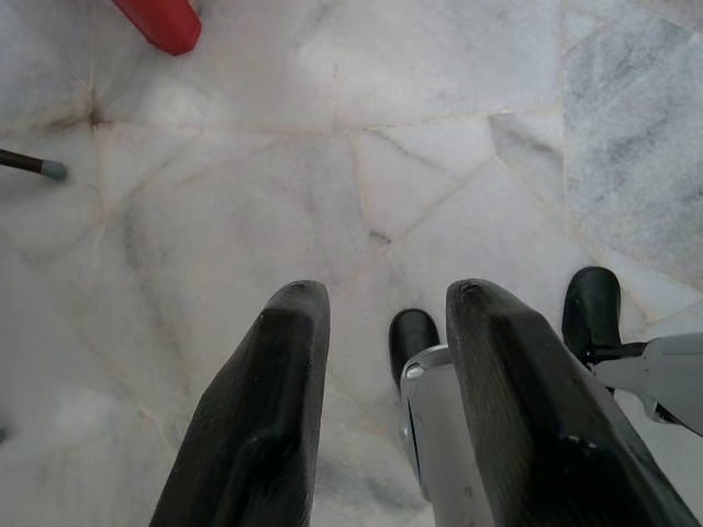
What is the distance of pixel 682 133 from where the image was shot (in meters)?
0.623

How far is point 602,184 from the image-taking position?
630 millimetres

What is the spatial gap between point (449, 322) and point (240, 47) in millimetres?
672

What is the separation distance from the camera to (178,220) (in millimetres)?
657

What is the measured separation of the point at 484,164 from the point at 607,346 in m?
0.296

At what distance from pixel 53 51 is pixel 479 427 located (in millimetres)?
829

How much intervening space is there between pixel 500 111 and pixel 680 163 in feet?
0.862

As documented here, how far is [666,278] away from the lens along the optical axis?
2.050 feet

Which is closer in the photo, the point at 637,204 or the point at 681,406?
the point at 681,406

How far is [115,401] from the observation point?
2.174 ft

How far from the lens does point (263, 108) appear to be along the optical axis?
65.2cm

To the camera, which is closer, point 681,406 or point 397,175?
point 681,406

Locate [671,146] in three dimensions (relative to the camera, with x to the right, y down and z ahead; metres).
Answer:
(0.448, -0.166, 0.624)

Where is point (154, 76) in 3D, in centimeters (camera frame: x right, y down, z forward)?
(-29.8, -27.9, 66.0)

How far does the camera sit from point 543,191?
63.4 centimetres

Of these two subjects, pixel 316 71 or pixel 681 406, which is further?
pixel 316 71

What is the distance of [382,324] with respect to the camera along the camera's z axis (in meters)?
0.644

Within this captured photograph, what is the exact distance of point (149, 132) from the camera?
0.659 metres

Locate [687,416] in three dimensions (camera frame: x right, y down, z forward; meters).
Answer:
(0.291, 0.134, 0.388)

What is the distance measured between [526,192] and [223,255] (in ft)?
1.468

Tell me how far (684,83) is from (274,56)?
1.926ft
